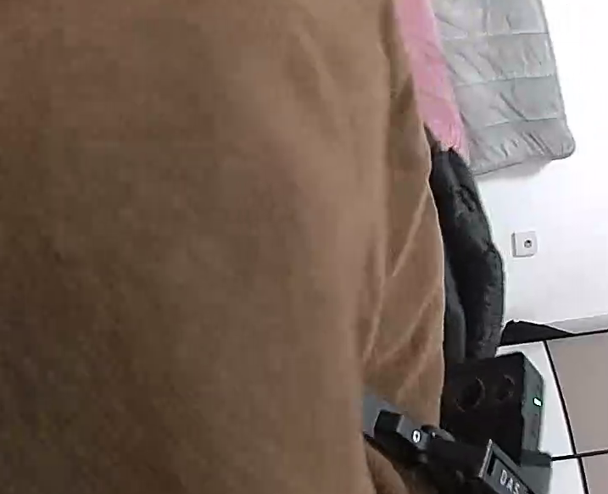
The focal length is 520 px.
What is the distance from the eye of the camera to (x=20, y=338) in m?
0.053

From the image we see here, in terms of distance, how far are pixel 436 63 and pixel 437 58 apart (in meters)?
0.021

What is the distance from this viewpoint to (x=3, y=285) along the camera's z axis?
0.054 m

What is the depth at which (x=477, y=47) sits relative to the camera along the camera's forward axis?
1489mm

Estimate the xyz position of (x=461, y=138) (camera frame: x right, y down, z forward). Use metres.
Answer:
(0.492, -0.331, 1.519)

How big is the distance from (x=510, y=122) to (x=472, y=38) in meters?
0.281

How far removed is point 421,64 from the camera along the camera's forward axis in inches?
54.16

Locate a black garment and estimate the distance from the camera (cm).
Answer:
[465, 263], 53.0 cm

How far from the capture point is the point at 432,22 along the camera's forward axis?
1377mm

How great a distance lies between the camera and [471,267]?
53.5cm

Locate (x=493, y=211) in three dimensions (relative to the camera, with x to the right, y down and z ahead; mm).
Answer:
(681, -142, 1772)

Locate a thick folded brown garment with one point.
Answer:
[109, 314]

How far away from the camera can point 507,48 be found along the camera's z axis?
1.490 meters

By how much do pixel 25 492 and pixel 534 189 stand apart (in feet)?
6.218

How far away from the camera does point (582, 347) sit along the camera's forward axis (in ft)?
5.348
